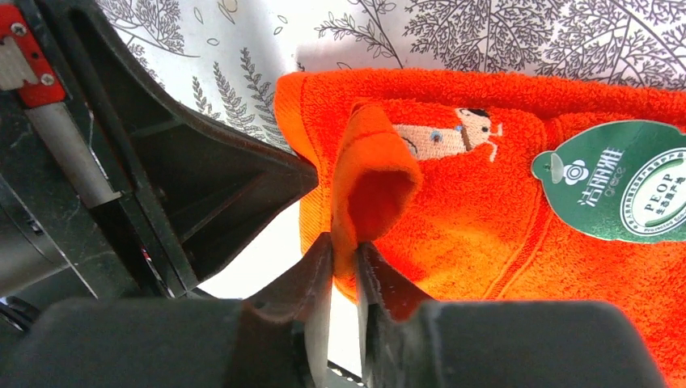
pixel [388, 27] z distance from camera: 14 centimeters
pixel [419, 198] distance from lens: 14 centimeters
farther of pixel [101, 208] and pixel [455, 32]: pixel [455, 32]
range offset pixel [206, 234] behind pixel [151, 198]: 3 centimeters
pixel [419, 198] ↔ pixel [101, 208] distance: 10 centimeters
pixel [141, 88] depth estimate: 10 centimeters
